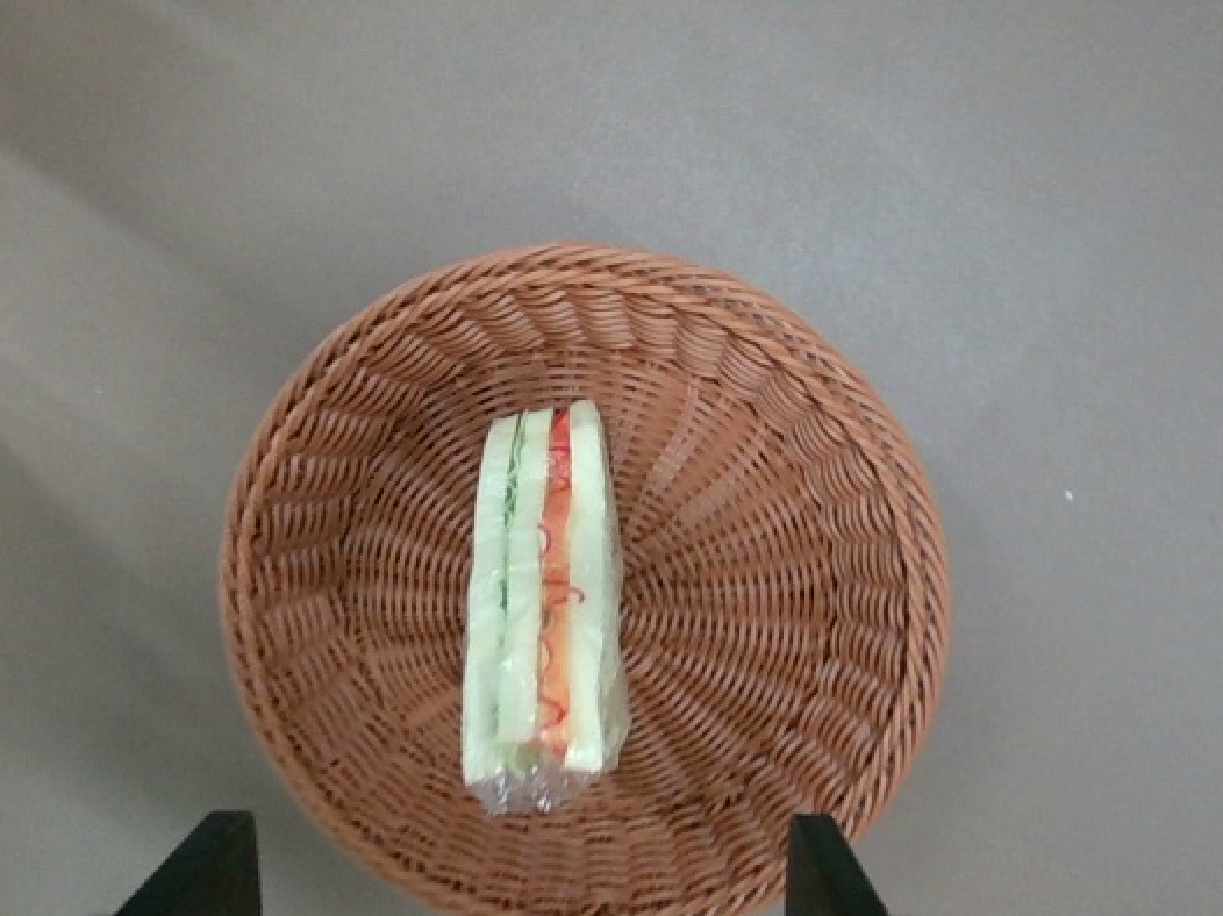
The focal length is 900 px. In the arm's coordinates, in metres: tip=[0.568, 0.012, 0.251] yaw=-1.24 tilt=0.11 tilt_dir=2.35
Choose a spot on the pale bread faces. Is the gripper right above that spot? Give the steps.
Pale bread faces: at (538, 605)
Spot straight below the gripper: (606, 586)
Gap right in the image ≈ -0.024 m
Gap up in the image ≈ -0.005 m
Image right, in the arm's axes = (cos(yaw), sin(yaw)) = (cos(-1.24), sin(-1.24)) = (0.325, -0.946)
Image up, in the arm's axes = (-sin(yaw), cos(yaw)) = (0.946, 0.325)
Move = gap right * image right + gap up * image up = -0.024 * (0.325, -0.946) + (-0.005) * (0.946, 0.325) = (-0.013, 0.021) m
Goal = tip + move = (0.568, 0.012) + (-0.013, 0.021) = (0.555, 0.033) m
Length of the move = sqrt((-0.013)^2 + 0.021^2) = 0.025 m
Lined up (within 0.02 m)? 0.025 >= 0.02, so no
